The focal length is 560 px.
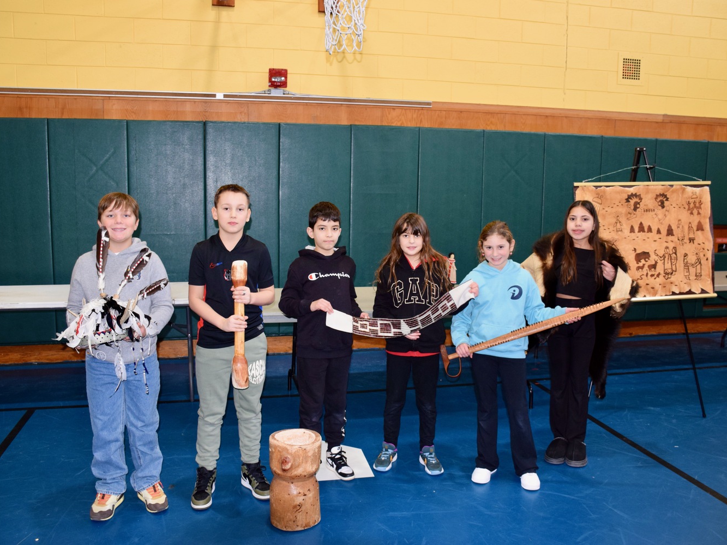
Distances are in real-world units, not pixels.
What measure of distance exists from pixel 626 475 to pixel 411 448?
4.08 ft

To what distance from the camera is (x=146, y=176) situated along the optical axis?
17.6ft

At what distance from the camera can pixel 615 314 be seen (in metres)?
3.36

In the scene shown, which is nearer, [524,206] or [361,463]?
[361,463]

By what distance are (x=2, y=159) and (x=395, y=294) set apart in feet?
13.7

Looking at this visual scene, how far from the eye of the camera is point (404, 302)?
10.1ft

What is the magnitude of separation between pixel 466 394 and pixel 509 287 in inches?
69.2

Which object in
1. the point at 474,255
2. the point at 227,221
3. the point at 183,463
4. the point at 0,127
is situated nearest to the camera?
the point at 227,221

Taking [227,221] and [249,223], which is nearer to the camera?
[227,221]

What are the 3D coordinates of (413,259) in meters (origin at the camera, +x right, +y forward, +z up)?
(0.28, 3.12, 0.07)

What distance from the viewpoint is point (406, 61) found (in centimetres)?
622

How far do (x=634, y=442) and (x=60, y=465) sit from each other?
3.53m

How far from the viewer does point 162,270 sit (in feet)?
9.15

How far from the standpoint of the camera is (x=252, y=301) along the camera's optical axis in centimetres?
274

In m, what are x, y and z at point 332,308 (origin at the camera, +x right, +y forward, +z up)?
(-0.16, 2.94, -0.19)

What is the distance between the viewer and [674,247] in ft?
15.2

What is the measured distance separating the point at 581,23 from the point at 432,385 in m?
5.52

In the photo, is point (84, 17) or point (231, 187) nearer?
point (231, 187)

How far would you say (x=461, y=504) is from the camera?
2853mm

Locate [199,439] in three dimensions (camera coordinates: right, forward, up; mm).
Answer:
(-841, 2865, -857)

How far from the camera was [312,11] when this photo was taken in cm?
592

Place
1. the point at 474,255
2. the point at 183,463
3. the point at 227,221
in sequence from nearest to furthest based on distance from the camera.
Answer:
the point at 227,221
the point at 183,463
the point at 474,255

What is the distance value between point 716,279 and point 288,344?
439 cm
